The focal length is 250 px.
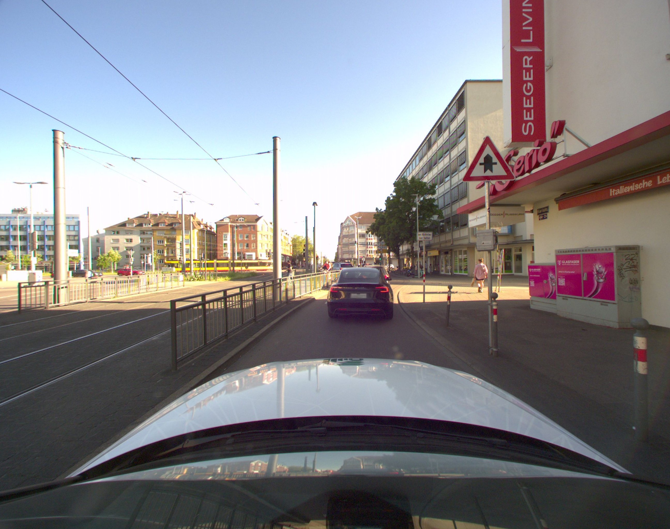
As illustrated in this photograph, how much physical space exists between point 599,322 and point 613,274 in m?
1.11

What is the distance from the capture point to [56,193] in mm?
9220

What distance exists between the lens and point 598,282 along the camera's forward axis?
559 centimetres

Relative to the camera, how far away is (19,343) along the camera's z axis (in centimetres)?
466

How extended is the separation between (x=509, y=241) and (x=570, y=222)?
21.5 metres

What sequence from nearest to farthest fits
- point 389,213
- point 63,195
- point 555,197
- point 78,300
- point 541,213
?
1. point 555,197
2. point 541,213
3. point 63,195
4. point 78,300
5. point 389,213

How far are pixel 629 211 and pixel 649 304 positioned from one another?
6.38ft

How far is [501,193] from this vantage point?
7.04 m

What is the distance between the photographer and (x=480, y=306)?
8257 mm

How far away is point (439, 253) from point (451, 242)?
3332 mm

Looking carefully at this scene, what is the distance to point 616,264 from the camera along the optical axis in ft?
17.3

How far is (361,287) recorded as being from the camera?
6.50 metres

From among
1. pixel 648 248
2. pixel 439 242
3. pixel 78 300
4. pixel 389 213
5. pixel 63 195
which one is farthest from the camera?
pixel 439 242

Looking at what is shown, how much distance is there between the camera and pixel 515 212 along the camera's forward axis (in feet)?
26.8

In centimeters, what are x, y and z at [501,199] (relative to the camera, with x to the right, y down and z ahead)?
(491, -191, 761)

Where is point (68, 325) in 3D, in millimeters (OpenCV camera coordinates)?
(-6827, 1553, 6318)

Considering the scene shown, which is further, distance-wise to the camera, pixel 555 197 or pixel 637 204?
pixel 555 197

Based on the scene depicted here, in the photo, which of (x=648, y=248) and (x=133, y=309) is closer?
(x=648, y=248)

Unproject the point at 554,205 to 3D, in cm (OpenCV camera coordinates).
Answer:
(617, -162, 721)

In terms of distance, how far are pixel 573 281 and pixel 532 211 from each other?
9.16ft

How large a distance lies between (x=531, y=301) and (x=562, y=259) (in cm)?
182

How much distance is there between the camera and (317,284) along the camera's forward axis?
41.8 feet

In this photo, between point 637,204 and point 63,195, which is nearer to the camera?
point 637,204
